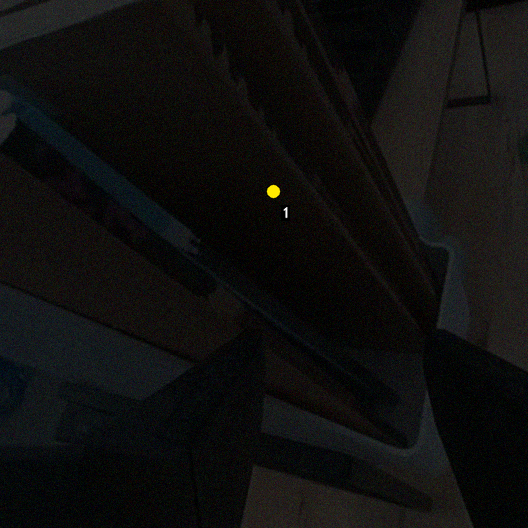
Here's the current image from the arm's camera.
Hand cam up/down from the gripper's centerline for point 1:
up
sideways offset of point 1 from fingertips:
left: 0.018 m
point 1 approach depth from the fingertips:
0.020 m
